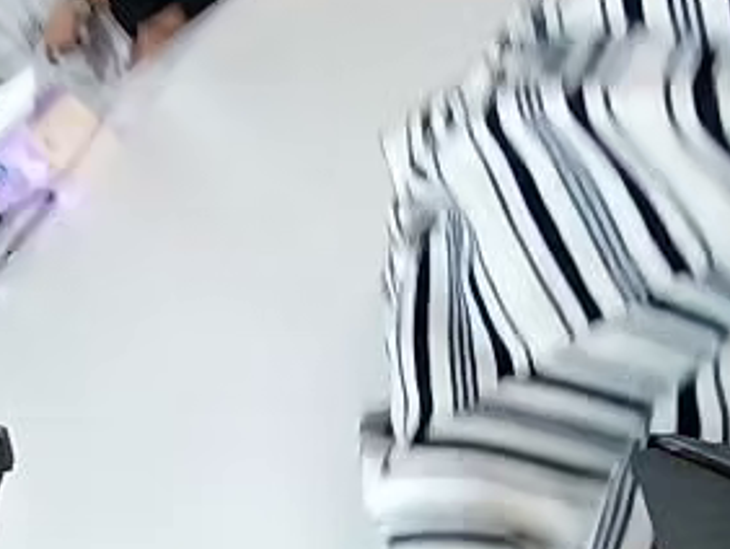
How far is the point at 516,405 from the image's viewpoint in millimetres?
154

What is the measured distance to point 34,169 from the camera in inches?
32.36

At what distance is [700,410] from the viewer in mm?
144

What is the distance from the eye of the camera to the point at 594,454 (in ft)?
0.491

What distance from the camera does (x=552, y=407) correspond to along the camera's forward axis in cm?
15.3

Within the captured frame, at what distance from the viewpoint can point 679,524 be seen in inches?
3.35

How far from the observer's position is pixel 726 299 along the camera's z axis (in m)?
0.146

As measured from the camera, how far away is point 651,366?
0.492ft

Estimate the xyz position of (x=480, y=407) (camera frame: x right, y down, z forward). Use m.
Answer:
(0.023, 0.027, 0.156)

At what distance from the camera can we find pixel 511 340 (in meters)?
0.158
